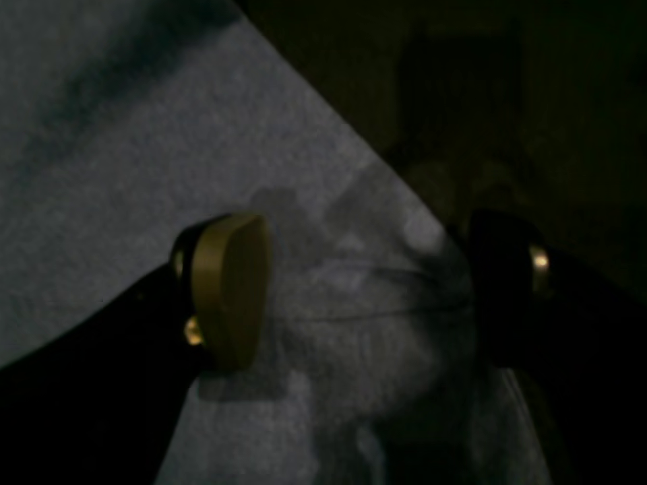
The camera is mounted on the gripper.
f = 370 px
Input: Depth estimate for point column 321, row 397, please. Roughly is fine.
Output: About 116 millimetres
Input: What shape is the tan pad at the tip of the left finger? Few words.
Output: Flat slab with rounded corners
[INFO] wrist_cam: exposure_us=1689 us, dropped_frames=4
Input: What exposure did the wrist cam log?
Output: 1689 us
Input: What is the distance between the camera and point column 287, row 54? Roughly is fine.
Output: About 120 millimetres
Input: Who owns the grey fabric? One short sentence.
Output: I can't tell who owns it from a photo.
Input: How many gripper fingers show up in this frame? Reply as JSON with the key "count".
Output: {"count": 2}
